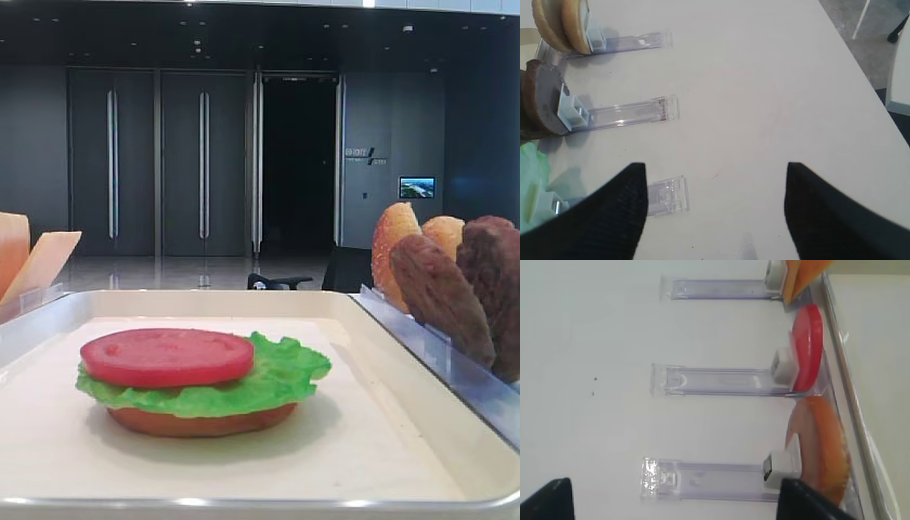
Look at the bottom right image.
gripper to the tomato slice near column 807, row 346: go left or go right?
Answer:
right
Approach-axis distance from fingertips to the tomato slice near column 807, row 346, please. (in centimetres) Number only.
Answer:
22.1
